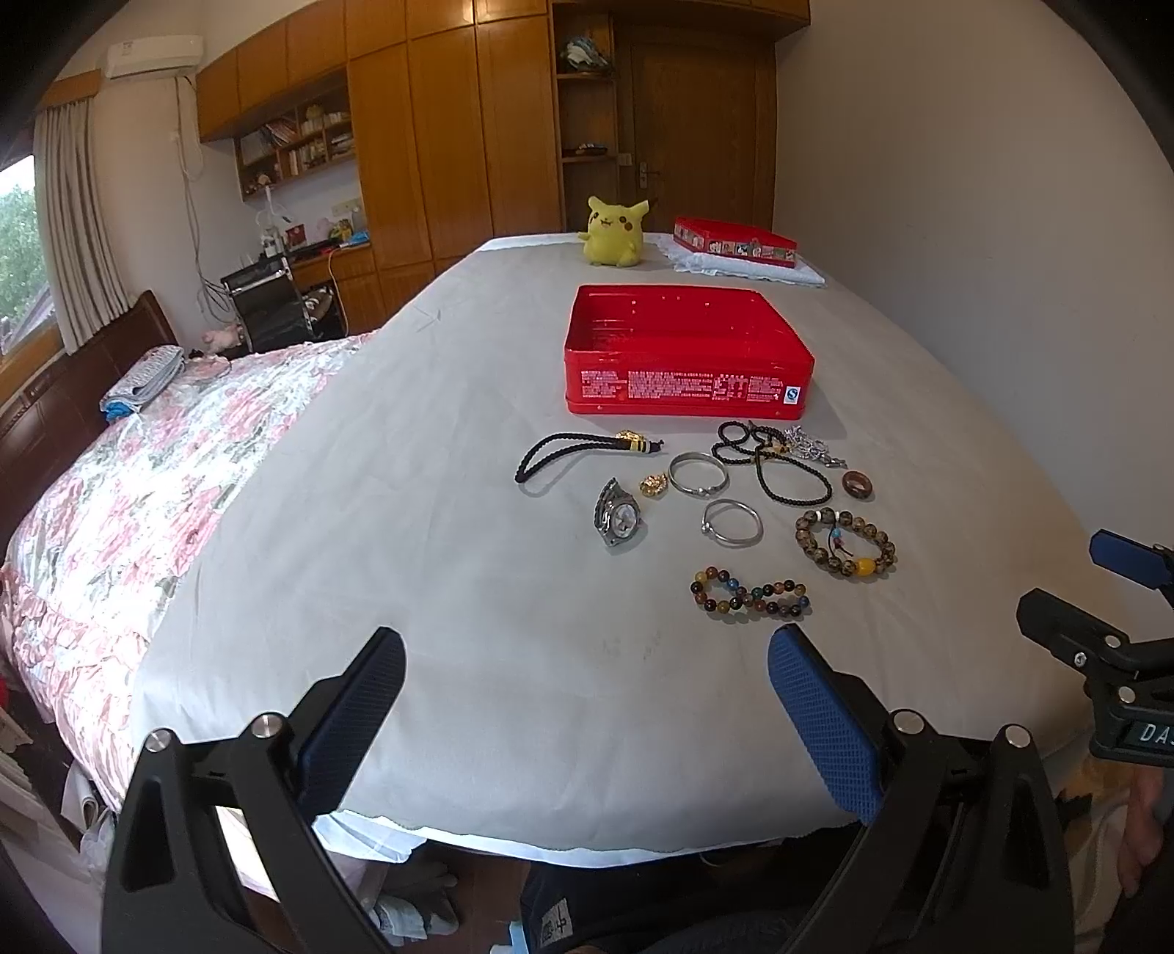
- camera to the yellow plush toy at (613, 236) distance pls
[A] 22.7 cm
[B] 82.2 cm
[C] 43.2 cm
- [B] 82.2 cm
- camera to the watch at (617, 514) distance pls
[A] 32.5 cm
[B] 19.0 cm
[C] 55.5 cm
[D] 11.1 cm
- [A] 32.5 cm
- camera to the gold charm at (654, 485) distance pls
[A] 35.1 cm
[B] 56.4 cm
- [A] 35.1 cm
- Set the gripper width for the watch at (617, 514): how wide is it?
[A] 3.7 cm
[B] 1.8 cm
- [A] 3.7 cm
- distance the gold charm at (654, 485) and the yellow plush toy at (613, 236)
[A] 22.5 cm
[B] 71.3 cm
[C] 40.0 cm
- [B] 71.3 cm
